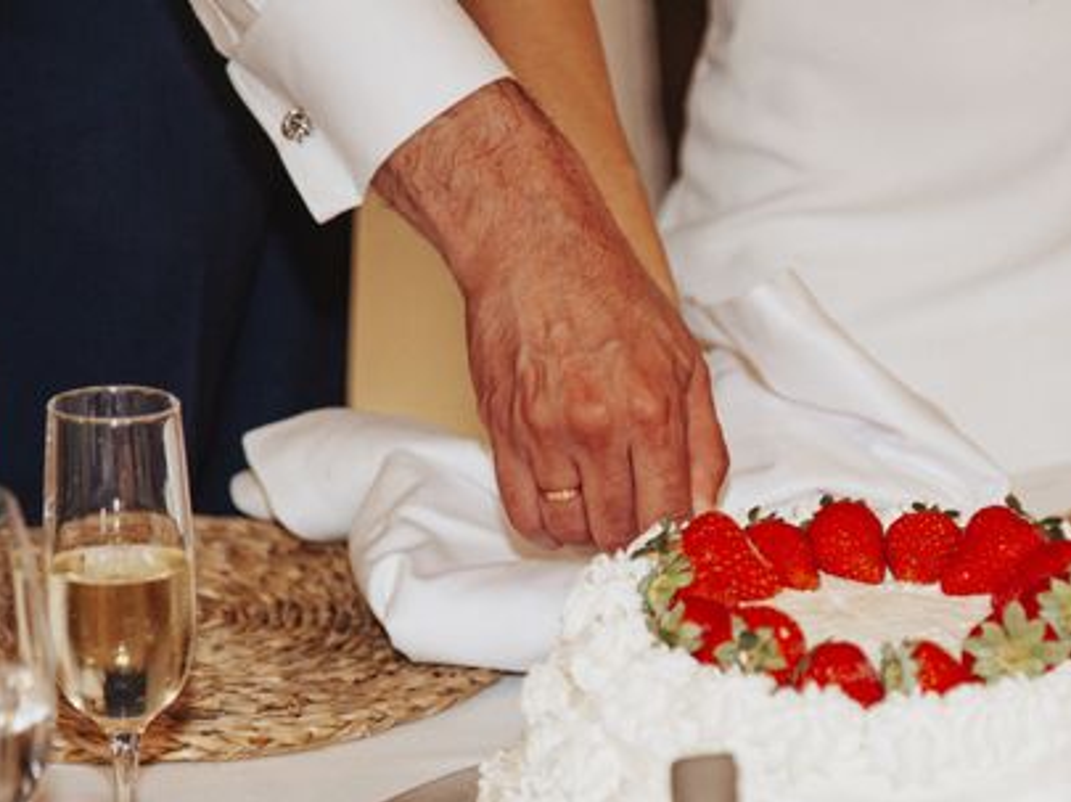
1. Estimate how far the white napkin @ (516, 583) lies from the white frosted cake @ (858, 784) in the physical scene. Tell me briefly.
About 0.36 metres apart.
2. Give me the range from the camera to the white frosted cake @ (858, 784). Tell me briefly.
It's 1.20 metres away.
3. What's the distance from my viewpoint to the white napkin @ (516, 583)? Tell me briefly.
Close to 1.54 metres.
